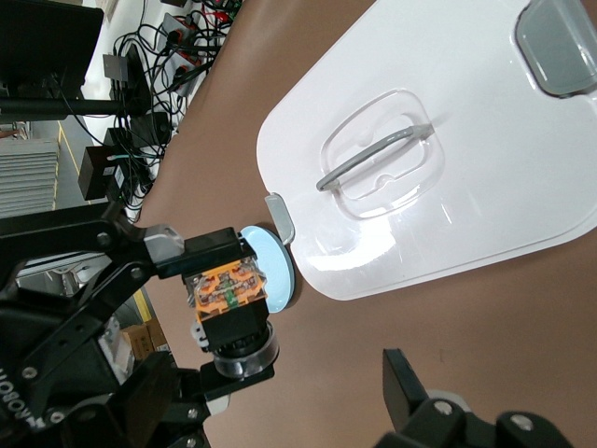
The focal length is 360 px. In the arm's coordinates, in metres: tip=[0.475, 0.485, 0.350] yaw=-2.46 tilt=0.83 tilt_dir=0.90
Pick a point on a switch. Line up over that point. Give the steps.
Switch: at (229, 299)
Going straight down, the gripper lands at: (463, 248)
Offset right in the image ≈ -0.044 m
Offset up in the image ≈ 0.010 m, after correcting for the viewing angle (in raw pixels, the point is below the landing spot)
Image right, in the arm's axes = (cos(yaw), sin(yaw)) = (cos(-2.46), sin(-2.46)) = (-0.777, -0.630)
Image up, in the arm's axes = (-sin(yaw), cos(yaw)) = (0.630, -0.777)
Move = offset right × image right + offset up × image up = -0.044 × (-0.777, -0.630) + 0.010 × (0.630, -0.777) = (0.040, 0.020) m
Goal = tip + move = (0.475, 0.485) + (0.040, 0.020) = (0.515, 0.505) m
Length of the move = √(0.040² + 0.020²) = 0.045 m
Lined up before moving (within 0.02 m)? 0.045 ≥ 0.02, so no
